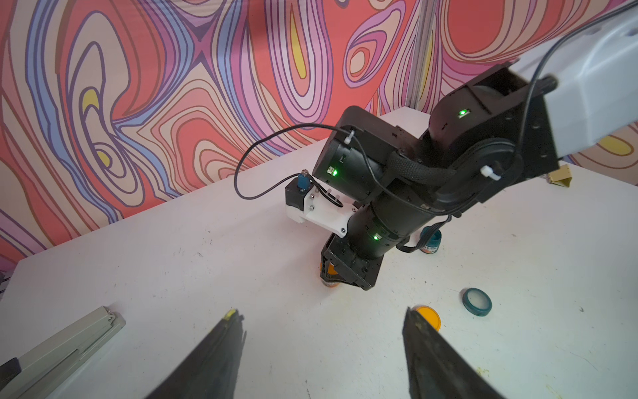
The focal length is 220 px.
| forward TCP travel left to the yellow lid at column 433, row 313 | 142 millimeters |
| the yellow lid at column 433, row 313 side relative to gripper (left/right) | right |
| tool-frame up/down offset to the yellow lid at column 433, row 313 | 184 millimeters down |
